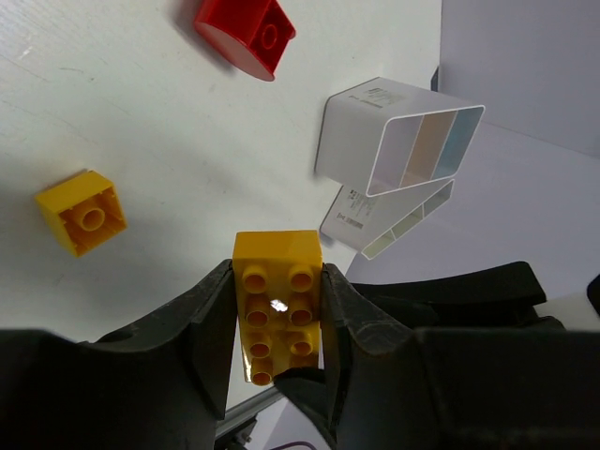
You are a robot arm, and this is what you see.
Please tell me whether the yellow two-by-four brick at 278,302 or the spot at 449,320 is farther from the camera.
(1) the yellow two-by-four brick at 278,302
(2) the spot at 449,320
2
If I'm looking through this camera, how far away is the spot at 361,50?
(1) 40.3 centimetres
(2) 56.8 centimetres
1
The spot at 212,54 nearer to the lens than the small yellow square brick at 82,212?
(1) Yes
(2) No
2
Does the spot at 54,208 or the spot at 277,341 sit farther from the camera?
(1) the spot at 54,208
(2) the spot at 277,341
1
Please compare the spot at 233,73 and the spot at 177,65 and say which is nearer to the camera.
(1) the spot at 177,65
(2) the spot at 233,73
1
